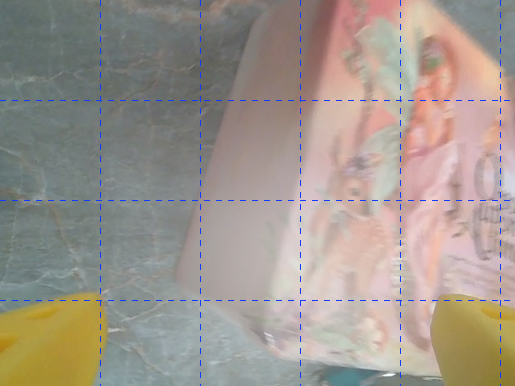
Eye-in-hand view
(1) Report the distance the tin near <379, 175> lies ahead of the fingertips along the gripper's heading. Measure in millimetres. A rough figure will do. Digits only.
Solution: 85
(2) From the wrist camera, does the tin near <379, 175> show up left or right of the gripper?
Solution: right
